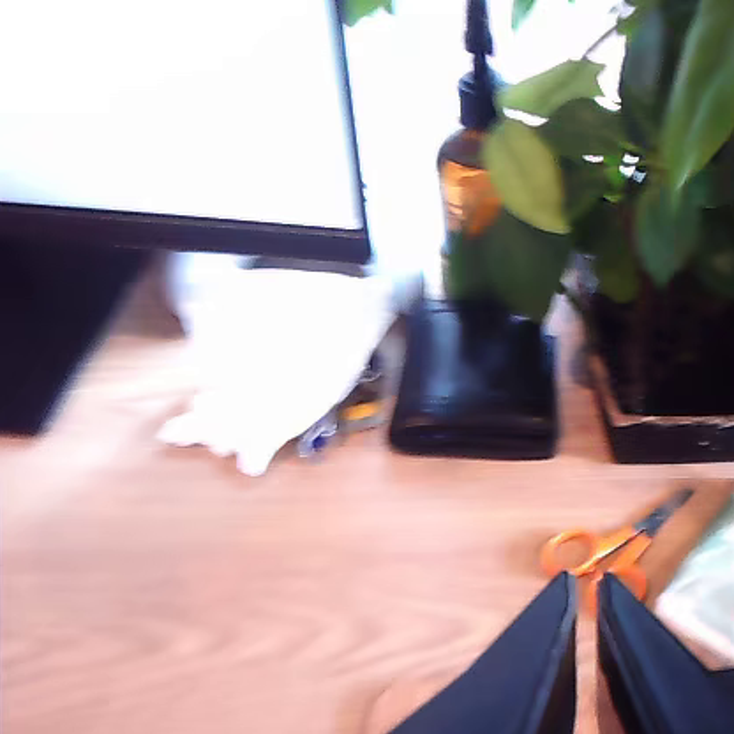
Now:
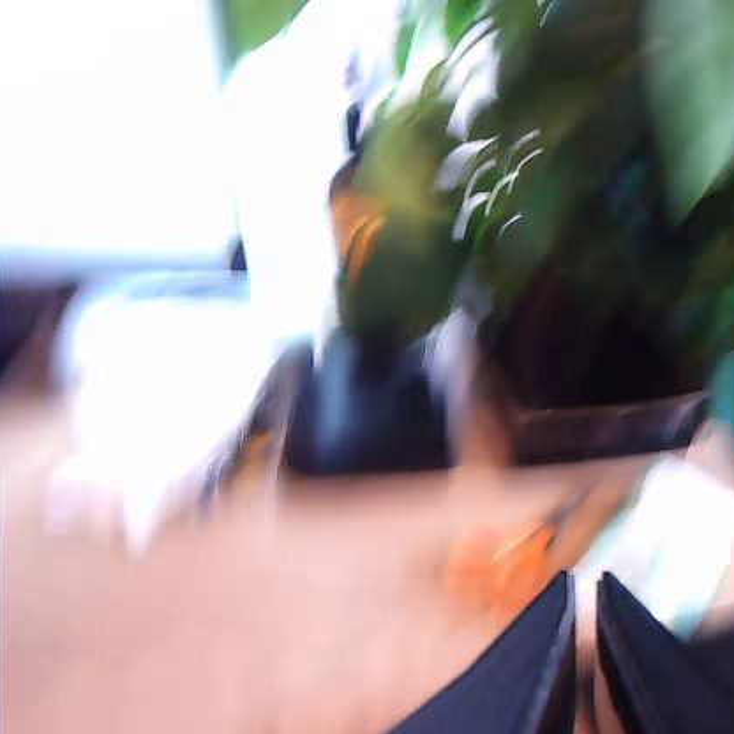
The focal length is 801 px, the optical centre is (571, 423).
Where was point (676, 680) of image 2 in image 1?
on the gripper
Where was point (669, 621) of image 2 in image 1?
out of view
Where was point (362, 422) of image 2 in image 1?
[464, 401]
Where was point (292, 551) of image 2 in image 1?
[387, 531]
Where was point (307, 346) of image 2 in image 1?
[413, 306]
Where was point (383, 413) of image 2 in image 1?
[485, 393]
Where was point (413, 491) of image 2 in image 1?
[509, 477]
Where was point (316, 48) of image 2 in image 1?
out of view
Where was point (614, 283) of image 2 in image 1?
out of view
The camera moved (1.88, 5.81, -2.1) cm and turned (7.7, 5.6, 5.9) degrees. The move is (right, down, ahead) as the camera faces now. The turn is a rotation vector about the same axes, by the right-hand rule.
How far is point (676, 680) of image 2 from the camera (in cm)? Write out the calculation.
In image 1: it moves with the camera, so can't triangulate
Depth by eye ≈ 9.3 cm
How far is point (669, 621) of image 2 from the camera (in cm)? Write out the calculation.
In image 1: out of view, so can't triangulate
Depth by eye ≈ 37.8 cm
